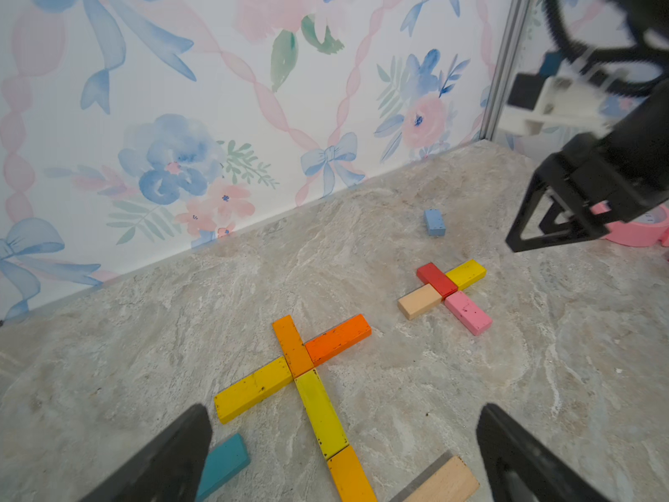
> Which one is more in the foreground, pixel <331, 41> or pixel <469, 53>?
pixel <331, 41>
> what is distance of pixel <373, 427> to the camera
31.0cm
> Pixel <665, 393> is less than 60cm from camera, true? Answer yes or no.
yes
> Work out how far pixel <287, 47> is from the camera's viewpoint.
48.4cm
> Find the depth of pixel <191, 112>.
47.1cm
